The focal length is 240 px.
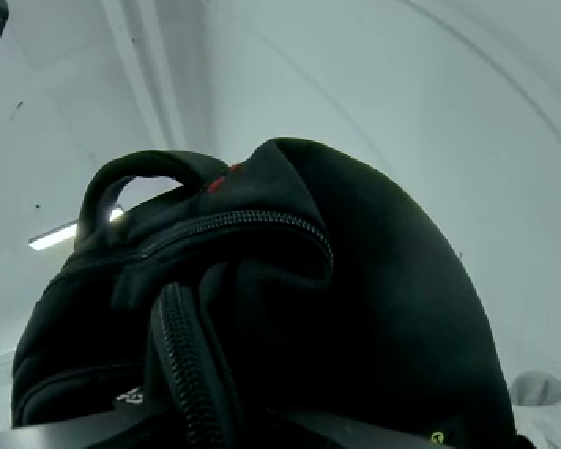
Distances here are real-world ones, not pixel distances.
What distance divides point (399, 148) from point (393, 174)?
55 millimetres

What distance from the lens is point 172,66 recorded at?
4.485 ft

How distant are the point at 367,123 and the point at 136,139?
7.835ft

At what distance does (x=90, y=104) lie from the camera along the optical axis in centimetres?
161.2

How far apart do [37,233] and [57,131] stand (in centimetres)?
162.5

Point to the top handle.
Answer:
[136,186]

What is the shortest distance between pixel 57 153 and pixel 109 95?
799 millimetres

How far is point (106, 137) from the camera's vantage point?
1945mm

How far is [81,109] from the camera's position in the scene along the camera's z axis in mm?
1585

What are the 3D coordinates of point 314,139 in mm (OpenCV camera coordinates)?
(104, -253, 732)

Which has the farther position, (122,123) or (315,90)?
(122,123)

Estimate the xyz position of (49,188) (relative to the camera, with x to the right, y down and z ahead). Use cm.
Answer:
(-244.7, -56.3, 189.7)

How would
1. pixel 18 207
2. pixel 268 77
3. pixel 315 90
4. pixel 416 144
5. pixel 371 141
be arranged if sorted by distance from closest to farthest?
pixel 416 144 → pixel 371 141 → pixel 315 90 → pixel 268 77 → pixel 18 207

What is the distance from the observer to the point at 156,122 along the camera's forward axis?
1586mm

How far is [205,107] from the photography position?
6.289 feet

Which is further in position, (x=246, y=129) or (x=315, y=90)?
(x=246, y=129)

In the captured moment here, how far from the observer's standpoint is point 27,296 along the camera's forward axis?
7.394 ft

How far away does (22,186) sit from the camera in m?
1.649
